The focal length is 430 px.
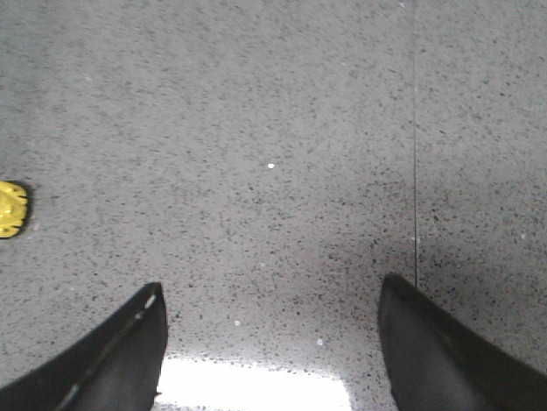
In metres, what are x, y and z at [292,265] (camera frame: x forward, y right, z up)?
(0.309, 0.014, -0.043)

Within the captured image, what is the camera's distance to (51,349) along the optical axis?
327mm

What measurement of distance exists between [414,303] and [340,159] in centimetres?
23.1

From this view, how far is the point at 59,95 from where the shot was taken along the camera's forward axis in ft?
1.244

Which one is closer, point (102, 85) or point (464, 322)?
point (464, 322)

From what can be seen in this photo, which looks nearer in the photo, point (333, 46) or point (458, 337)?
point (458, 337)

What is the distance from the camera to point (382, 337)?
0.115m

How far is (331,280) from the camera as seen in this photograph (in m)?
0.302

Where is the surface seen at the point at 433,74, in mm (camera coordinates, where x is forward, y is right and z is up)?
(322, 120, 98)

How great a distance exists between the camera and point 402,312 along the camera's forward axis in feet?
0.320

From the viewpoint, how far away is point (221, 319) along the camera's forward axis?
309 mm

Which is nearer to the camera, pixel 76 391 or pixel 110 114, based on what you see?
pixel 76 391

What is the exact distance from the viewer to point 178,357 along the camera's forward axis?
309 mm

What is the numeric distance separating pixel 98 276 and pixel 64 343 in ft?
0.175

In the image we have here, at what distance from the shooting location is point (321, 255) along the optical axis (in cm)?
30.7

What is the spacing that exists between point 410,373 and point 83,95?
36.6 centimetres

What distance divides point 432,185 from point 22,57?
1.235 feet

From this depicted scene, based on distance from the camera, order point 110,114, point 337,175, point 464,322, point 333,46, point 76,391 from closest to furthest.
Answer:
point 76,391, point 464,322, point 337,175, point 333,46, point 110,114

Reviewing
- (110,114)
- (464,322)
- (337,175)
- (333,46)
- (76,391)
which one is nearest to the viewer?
(76,391)

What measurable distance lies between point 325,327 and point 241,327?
5.8cm

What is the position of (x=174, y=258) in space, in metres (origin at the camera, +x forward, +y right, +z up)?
(0.326, -0.074, -0.040)

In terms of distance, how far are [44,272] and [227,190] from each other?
0.159 metres

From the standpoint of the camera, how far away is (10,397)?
66 millimetres
